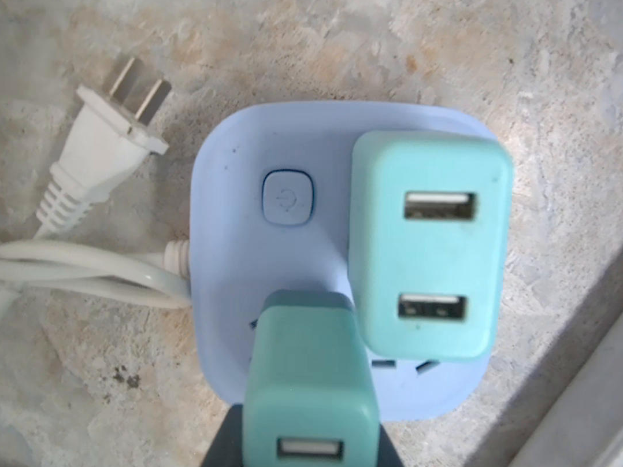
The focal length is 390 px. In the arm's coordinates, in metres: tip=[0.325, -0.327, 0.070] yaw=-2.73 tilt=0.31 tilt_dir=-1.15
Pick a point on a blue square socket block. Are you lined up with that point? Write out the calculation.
Blue square socket block: pixel (237, 267)
Going straight down, the gripper lands at: (290, 315)
Gap right in the picture ≈ -0.015 m
Gap up in the picture ≈ 0.031 m
Picture right, in the arm's axes = (cos(yaw), sin(yaw)) = (cos(-2.73), sin(-2.73)) = (-0.916, -0.400)
Picture up, in the arm's axes = (-sin(yaw), cos(yaw)) = (0.400, -0.916)
Move = gap right × picture right + gap up × picture up = -0.015 × (-0.916, -0.400) + 0.031 × (0.400, -0.916) = (0.026, -0.022) m
New position = tip + move = (0.325, -0.327) + (0.026, -0.022) = (0.351, -0.349) m
Distance to move = √(0.026² + (-0.022)²) = 0.034 m
Lined up (within 0.02 m)? 0.034 ≥ 0.02, so no
